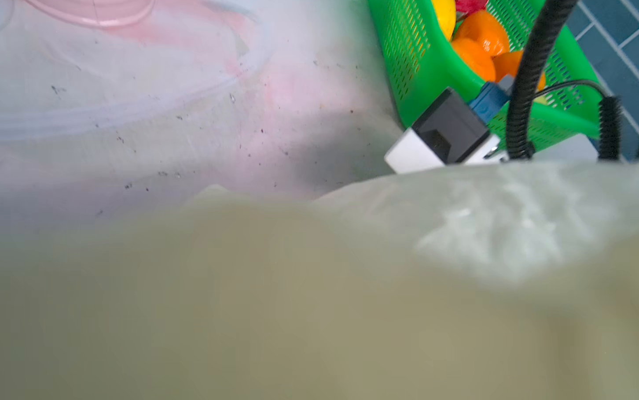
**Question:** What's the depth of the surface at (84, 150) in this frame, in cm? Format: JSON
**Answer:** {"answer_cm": 20}

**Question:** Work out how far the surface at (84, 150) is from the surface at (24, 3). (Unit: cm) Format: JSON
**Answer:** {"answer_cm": 12}

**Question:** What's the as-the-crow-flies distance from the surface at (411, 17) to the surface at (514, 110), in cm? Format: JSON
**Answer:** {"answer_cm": 20}

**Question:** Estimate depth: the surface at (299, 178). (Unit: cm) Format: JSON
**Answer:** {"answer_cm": 25}

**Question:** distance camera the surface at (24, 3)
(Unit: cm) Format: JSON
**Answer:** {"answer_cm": 23}

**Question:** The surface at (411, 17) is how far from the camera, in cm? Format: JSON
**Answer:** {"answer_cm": 29}

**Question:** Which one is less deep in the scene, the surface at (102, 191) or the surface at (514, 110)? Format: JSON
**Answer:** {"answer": "surface at (514, 110)"}

